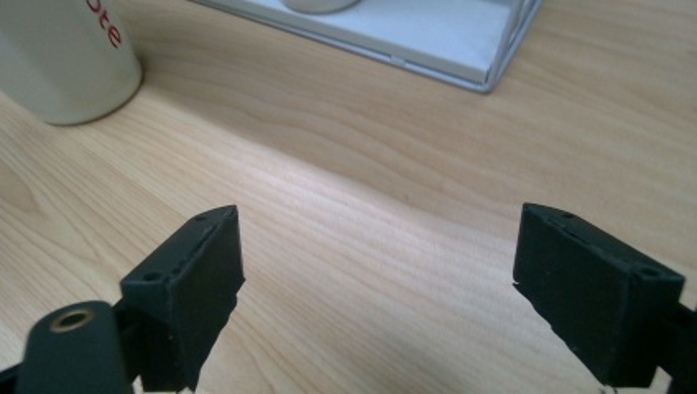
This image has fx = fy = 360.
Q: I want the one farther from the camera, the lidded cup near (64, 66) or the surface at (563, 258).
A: The lidded cup near (64, 66)
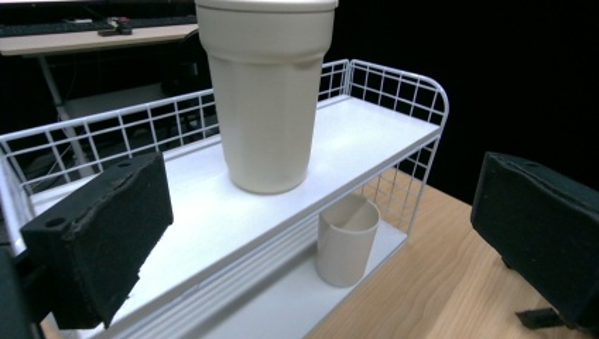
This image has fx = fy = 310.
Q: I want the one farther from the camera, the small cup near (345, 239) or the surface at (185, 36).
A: The surface at (185, 36)
